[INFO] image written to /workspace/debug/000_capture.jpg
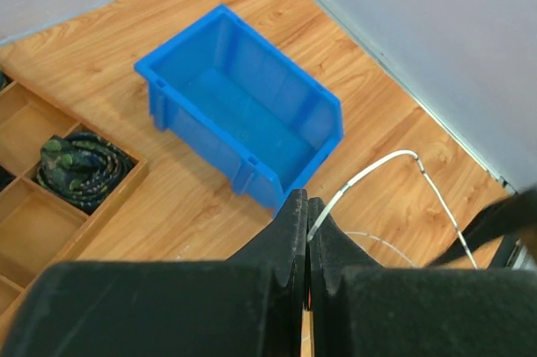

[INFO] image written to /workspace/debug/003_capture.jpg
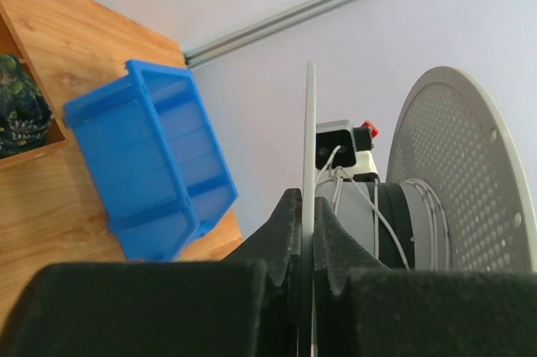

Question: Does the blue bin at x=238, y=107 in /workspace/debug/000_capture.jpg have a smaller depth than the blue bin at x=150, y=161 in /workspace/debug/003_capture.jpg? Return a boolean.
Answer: false

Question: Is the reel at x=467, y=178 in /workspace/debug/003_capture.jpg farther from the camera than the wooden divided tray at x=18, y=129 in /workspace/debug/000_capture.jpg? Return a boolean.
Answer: false

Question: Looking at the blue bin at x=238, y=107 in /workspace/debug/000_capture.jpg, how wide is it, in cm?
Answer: 17.1 cm

